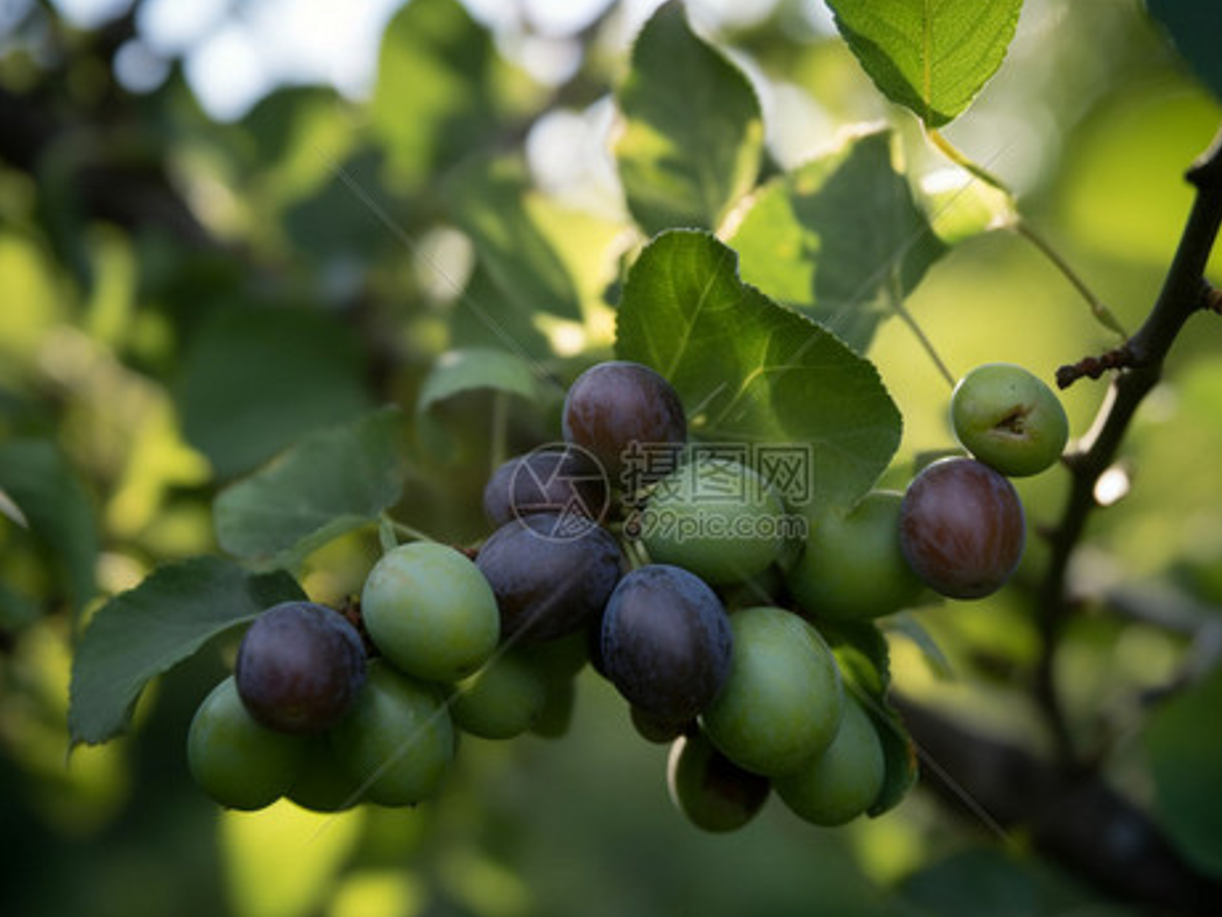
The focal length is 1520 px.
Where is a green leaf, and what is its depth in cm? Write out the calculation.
Pixel: (756, 367)
Endpoints: (634, 266), (881, 473)
Size in the image = √((881 - 634)² + (473 - 266)²) = 322 px
Physical size ≈ 5.6 cm
Distance from the camera = focal length × physical size / size in the image = 1520 × 5.6 / 322 = 26.4 cm
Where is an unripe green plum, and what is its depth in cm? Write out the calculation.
Pixel: (775, 695)
Endpoints: (767, 775), (783, 610)
Size in the image = √((783 - 767)² + (775 - 610)²) = 166 px
Physical size ≈ 2.8 cm
Distance from the camera = focal length × physical size / size in the image = 1520 × 2.8 / 166 = 25.6 cm
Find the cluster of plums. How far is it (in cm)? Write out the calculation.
Pixel: (634, 616)
Endpoints: (189, 735), (1056, 457)
Size in the image = √((1056 - 189)² + (735 - 457)²) = 910 px
Physical size ≈ 15.6 cm
Distance from the camera = focal length × physical size / size in the image = 1520 × 15.6 / 910 = 26.1 cm
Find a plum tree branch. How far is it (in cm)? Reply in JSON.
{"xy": [1149, 369], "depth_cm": 25.9}
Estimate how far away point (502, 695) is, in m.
0.264
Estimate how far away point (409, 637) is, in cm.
24.8
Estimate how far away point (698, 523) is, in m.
0.259
